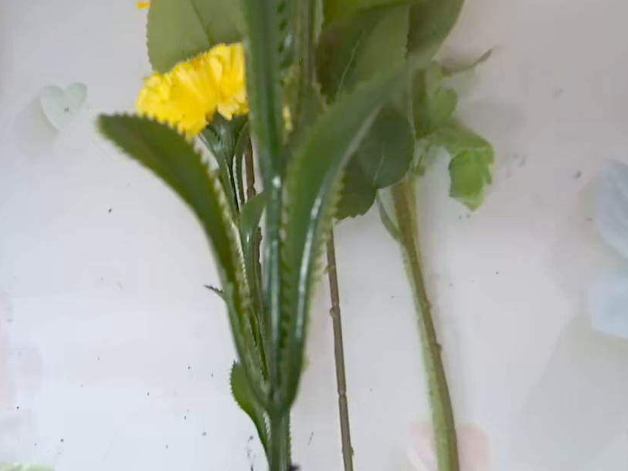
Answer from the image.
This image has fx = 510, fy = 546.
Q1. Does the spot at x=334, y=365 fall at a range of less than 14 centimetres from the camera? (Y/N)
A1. N

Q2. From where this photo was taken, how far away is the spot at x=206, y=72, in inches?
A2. 8.3 inches

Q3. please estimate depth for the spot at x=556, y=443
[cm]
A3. 25.0 centimetres

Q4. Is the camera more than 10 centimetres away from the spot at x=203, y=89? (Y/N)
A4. Y

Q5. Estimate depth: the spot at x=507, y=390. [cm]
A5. 25.7 centimetres

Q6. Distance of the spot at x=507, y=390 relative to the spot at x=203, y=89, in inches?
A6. 7.5 inches

